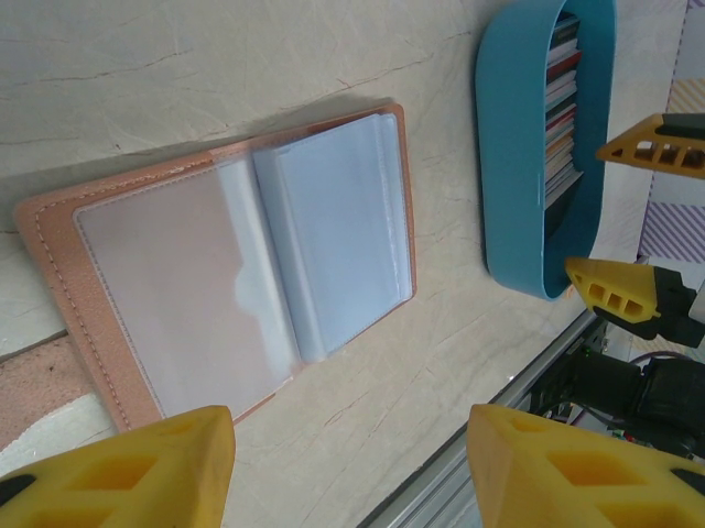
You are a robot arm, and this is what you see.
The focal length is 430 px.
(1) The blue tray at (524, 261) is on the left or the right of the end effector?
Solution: right
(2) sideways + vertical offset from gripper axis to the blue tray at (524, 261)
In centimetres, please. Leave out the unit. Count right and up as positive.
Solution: (11.1, -4.4)
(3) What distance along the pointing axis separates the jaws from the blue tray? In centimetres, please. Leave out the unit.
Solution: 17.5
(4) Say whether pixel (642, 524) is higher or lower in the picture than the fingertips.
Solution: lower
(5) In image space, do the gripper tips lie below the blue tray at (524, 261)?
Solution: yes
